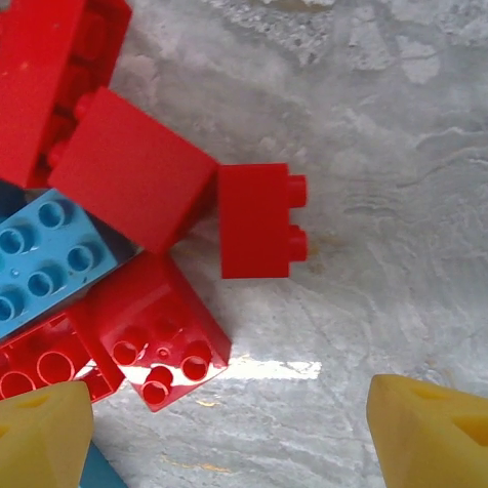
The red two-by-two brick seen at column 157, row 342 is to the right of the end effector, true? Write 1 for yes and 0 for no.
Answer: 0
For the gripper to line up with the small red brick seen at column 254, row 220, what vertical move in the gripper's frame is needed?
Answer: up by 0.032 m
How far does the red two-by-two brick seen at column 157, row 342 lie from the point of view of this shot?
Answer: 0.131 m
Along the approach direction, how far must the gripper still advance to reach the small red brick seen at column 254, row 220?
Answer: 0.032 m
